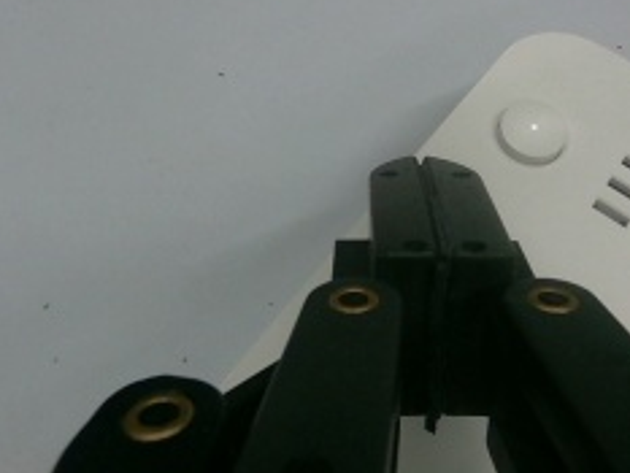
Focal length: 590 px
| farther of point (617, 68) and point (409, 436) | point (617, 68) |
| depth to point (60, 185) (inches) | 6 |
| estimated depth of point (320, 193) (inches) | 6 |
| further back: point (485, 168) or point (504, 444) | point (485, 168) |
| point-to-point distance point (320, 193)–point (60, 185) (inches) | 3 |
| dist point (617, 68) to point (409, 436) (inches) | 4 |
